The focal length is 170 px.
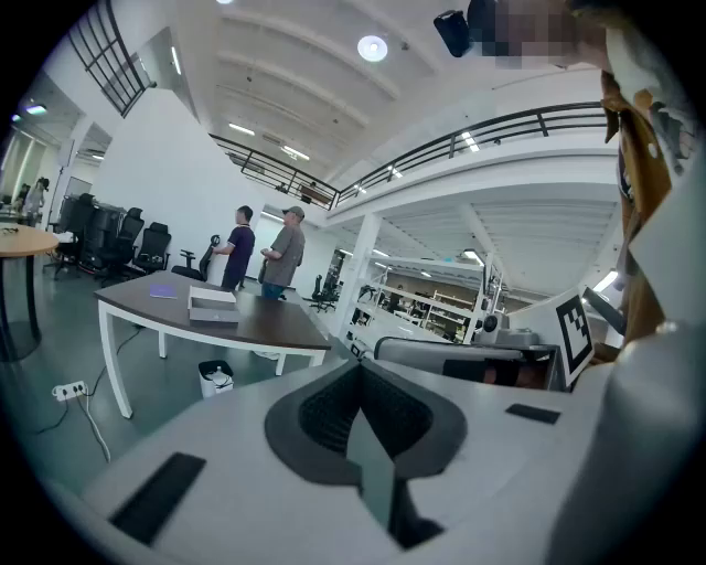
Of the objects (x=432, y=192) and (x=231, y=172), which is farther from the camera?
(x=231, y=172)

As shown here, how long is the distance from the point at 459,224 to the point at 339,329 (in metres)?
3.00

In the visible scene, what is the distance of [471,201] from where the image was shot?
166.4 centimetres

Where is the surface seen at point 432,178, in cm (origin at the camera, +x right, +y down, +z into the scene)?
(104.2, -135.6, 190.9)

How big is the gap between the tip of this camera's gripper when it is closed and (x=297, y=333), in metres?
0.90

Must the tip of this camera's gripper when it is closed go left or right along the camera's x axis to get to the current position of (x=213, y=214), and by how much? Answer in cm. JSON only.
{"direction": "left", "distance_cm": 253.8}

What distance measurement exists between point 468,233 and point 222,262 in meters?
4.74

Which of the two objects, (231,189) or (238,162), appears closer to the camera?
(231,189)

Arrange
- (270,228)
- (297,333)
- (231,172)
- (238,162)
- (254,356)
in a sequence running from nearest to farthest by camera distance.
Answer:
(297,333) → (254,356) → (231,172) → (238,162) → (270,228)

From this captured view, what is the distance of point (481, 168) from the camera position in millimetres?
1385

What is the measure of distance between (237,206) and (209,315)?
114.16 inches

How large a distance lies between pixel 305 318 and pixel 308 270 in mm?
5232

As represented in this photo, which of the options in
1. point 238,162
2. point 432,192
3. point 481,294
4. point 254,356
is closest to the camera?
point 481,294

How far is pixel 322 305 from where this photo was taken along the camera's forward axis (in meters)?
6.44

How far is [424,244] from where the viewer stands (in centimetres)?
453.1

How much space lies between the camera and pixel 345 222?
13.116 feet

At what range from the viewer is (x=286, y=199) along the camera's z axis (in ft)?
14.01

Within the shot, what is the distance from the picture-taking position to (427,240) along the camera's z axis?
4.11 metres

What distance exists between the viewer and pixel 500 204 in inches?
66.75

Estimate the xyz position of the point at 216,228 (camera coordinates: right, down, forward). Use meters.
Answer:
(-2.481, -0.903, 2.410)

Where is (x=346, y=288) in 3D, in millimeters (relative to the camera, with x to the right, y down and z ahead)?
(-153, 174, 3075)

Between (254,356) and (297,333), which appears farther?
(254,356)

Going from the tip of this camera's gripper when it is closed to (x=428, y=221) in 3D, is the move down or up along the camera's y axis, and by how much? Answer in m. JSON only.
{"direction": "up", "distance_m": 1.227}

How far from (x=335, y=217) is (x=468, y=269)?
372.7 centimetres

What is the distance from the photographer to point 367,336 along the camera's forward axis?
267.5 centimetres

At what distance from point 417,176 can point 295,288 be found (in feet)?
17.84

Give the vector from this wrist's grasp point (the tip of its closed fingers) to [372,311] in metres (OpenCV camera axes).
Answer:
(0.268, 0.471, 2.525)
